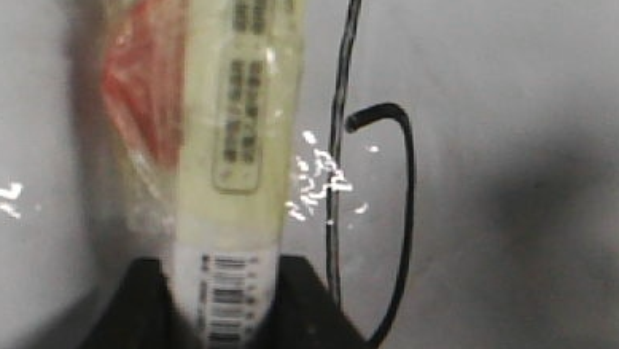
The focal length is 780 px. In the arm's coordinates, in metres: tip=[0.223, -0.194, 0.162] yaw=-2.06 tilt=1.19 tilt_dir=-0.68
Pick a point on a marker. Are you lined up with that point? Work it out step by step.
Marker: pixel (244, 109)
Where the gripper would land if lowered straight down: (217, 315)
Error right in the picture: about -0.013 m, ignoring height (the point only appears right of the landing spot because of the viewpoint)
Error up in the picture: about 0.010 m
Picture right, in the arm's axes = (cos(yaw), sin(yaw)) = (cos(-2.06), sin(-2.06)) = (-0.470, -0.883)
Picture up, in the arm's axes = (-sin(yaw), cos(yaw)) = (0.883, -0.470)
Move = error right * picture right + error up * picture up = -0.013 * (-0.470, -0.883) + 0.010 * (0.883, -0.470) = (0.015, 0.007) m
Target = tip + move = (0.223, -0.194) + (0.015, 0.007) = (0.238, -0.187) m
Distance to move = sqrt(0.015^2 + 0.007^2) = 0.017 m
Lined up (within 0.02 m)? 0.017 < 0.02, so yes
